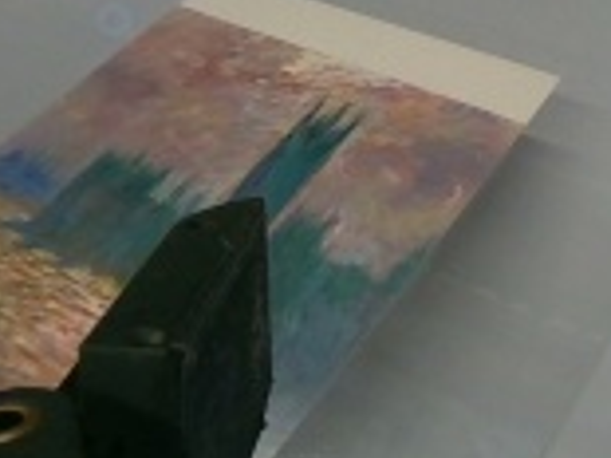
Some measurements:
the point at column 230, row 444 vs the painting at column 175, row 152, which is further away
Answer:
painting at column 175, row 152
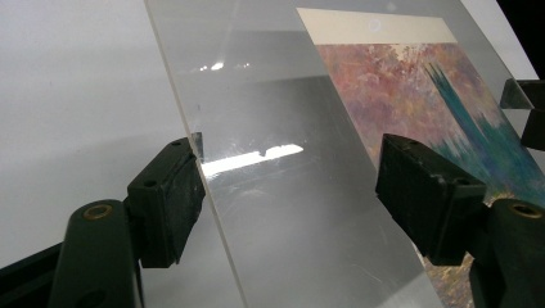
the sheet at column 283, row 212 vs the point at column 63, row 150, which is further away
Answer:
sheet at column 283, row 212
